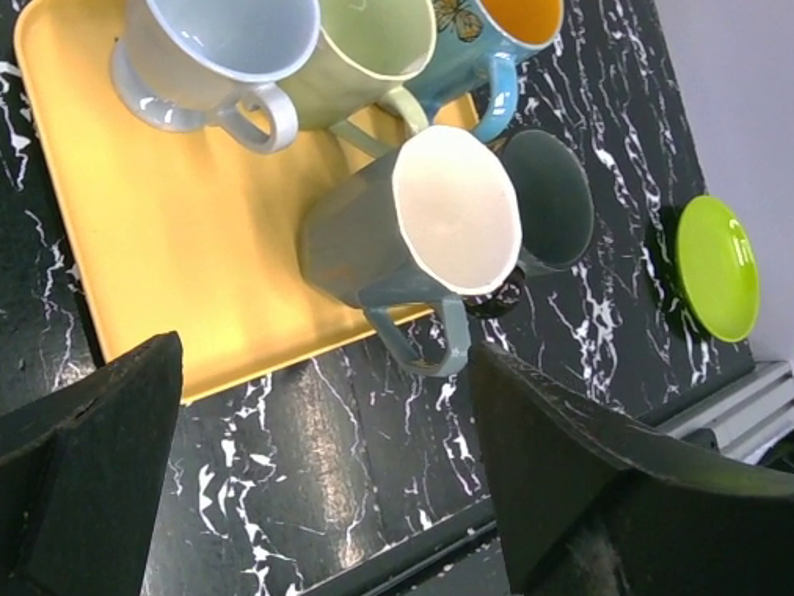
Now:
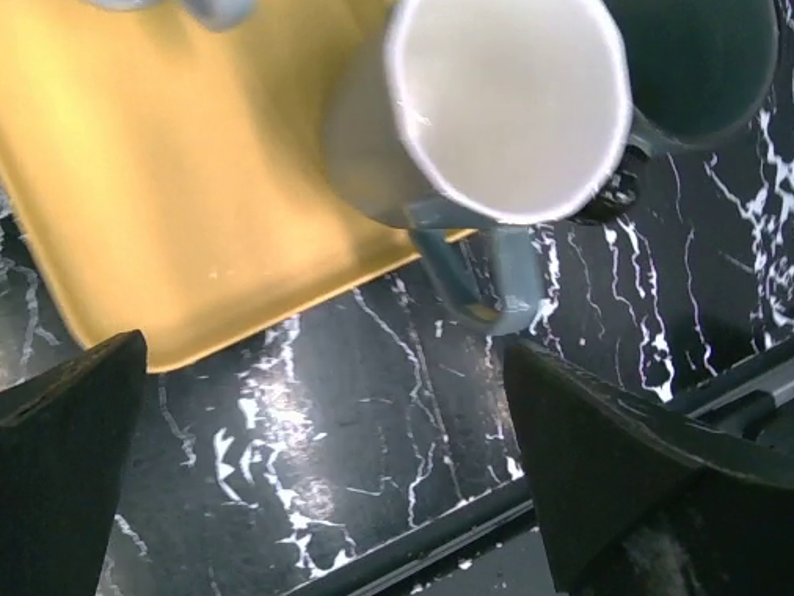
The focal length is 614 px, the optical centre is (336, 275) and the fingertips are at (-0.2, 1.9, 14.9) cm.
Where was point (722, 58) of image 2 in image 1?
[559, 220]
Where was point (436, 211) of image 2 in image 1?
[401, 285]
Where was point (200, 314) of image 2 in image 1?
[200, 364]
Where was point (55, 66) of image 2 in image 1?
[115, 160]
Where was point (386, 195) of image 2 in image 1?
[359, 276]
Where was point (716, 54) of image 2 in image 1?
[555, 217]
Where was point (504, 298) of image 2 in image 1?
[449, 347]
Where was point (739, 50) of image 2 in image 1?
[570, 216]
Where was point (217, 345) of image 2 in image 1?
[210, 390]
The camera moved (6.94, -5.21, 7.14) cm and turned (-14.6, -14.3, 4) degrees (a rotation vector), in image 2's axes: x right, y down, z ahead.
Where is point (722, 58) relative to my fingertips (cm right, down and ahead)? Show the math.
In image 1: (559, 220)
Lens distortion: small
With the camera's turn undone = (559, 220) rotated by (14.6, 14.3, -4) degrees = (767, 8)
Shift in y = 8 - 58 = -50 px
Pixels from centre = 8 - 275 = -267 px
Depth = (focal length × move down - pixels from centre × move ahead) / shift = (614 × (-5.21) - (-267) × 7.14) / (-50) = (-3198.94 - (-1906.38)) / (-50) = -1292.56 / (-50) = 25.9 cm
Right of the camera ≈ 16.6 cm
Down from the camera ≈ -9.3 cm
From the fingertips = (right, down, depth) - fingertips = (16.6, -9.3, 25.9) - (-0.2, 1.9, 14.9) = (16.8, -11.2, 11.0) cm
Would closing now pinch that exact spot? no
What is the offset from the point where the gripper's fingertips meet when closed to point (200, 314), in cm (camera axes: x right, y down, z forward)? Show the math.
In image 1: (200, 364)
Lens distortion: small
With the camera's turn undone = (200, 364) rotated by (14.6, 14.3, -4) degrees = (357, 209)
Shift in x = 357 - 200 = 157 px
Pixels from centre = 357 - 336 = 21 px
Depth = (focal length × move right - pixels from centre × move ahead) / shift = (614 × 6.94 - 21 × 7.14) / 157 = (4261.16 - 149.94) / 157 = 4111.22 / 157 = 26.2 cm
Right of the camera = (x - centre x) × depth / focal length = (200 - 336) × 26.2 / 614 = -5.8 cm
Down from the camera = (y - centre y) × depth / focal length = (314 - 275) × 26.2 / 614 = 1.7 cm
From the fingertips = (right, down, depth) - fingertips = (-5.8, 1.7, 26.2) - (-0.2, 1.9, 14.9) = (-5.6, -0.2, 11.3) cm
Would closing now pinch that exact spot? no
